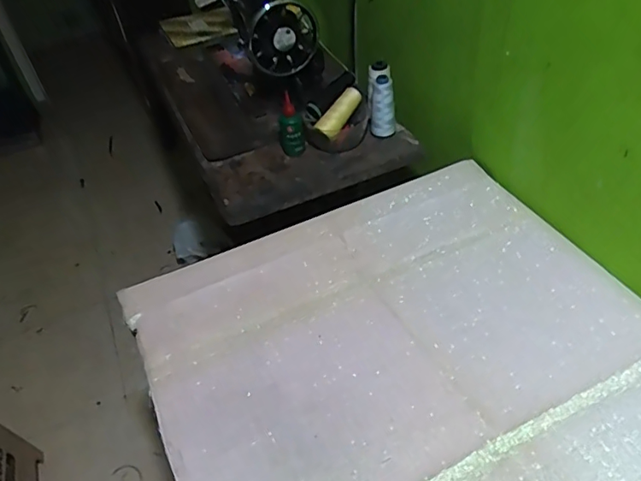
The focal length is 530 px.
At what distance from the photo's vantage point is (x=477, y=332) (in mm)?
675

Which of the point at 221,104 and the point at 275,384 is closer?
the point at 275,384

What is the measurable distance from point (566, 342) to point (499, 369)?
9.4cm

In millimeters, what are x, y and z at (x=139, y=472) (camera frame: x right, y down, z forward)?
(-468, 598, 1368)

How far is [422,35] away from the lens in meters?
0.986

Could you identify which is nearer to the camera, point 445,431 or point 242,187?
point 445,431

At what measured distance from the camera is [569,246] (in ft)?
2.516

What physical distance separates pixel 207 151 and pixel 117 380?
0.924 metres

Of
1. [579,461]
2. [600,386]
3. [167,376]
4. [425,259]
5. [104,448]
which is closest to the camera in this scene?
[579,461]

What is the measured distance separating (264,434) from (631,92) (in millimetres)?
578

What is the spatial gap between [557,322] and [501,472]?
218 millimetres

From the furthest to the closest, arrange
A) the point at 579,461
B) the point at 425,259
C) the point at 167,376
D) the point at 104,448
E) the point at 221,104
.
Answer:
the point at 104,448 > the point at 221,104 > the point at 425,259 > the point at 167,376 > the point at 579,461

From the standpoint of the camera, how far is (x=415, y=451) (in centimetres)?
56.9

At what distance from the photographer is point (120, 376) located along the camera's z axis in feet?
5.219

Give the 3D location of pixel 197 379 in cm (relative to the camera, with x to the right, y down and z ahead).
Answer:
(-15.4, 17.4, 66.3)

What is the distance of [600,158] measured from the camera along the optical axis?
0.682m

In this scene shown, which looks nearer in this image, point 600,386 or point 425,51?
point 600,386

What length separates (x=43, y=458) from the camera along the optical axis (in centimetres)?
144.8

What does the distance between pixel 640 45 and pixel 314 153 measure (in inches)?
22.28

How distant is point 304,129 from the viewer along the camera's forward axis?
0.991 meters

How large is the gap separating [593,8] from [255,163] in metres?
0.607

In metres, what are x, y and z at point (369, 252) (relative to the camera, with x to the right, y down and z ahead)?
(0.074, 0.017, 0.792)

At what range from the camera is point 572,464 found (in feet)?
1.782
